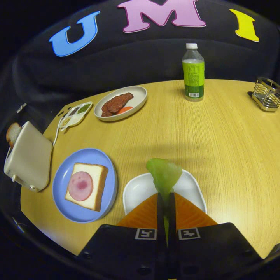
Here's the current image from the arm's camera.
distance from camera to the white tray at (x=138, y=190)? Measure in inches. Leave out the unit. 8.9
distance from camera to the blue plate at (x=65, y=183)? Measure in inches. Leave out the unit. 11.1
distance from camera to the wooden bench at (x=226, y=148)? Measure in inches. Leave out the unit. 8.7
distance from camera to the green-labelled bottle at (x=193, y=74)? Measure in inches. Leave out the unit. 10.9
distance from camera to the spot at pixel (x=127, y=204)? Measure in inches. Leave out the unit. 8.2
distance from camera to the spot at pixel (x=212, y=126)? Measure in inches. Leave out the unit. 10.7
